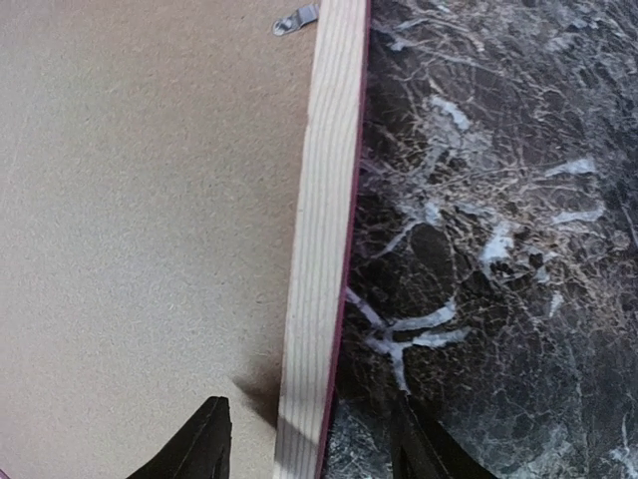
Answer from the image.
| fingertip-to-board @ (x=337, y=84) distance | 0.101m |
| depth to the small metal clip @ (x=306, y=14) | 0.105m |
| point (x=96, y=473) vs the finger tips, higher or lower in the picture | lower |
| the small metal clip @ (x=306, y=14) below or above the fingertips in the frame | above |
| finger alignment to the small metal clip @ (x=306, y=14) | left 0.002m; up 0.115m |
